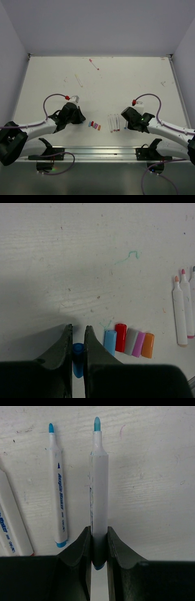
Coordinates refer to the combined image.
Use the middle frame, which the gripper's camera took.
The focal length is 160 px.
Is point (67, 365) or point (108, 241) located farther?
point (108, 241)

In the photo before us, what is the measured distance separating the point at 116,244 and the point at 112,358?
0.414 feet

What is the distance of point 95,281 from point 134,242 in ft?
0.214

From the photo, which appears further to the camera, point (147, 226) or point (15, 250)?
point (147, 226)

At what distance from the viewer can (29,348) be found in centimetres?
13.7

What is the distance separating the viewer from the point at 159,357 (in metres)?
0.232

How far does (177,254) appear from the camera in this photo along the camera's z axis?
0.219 meters

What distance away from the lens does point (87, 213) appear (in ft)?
0.481

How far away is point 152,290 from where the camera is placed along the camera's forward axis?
0.204 meters

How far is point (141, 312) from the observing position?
0.656 ft

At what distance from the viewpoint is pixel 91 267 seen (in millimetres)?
156

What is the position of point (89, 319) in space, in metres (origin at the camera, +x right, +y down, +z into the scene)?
(-0.008, 0.019, 0.164)

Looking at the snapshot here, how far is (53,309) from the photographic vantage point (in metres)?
0.143

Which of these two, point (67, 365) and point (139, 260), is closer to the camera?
point (67, 365)

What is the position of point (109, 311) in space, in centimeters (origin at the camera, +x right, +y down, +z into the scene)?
(1.3, 1.2, 17.5)

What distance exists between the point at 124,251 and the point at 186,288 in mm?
117

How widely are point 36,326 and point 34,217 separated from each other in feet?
0.297
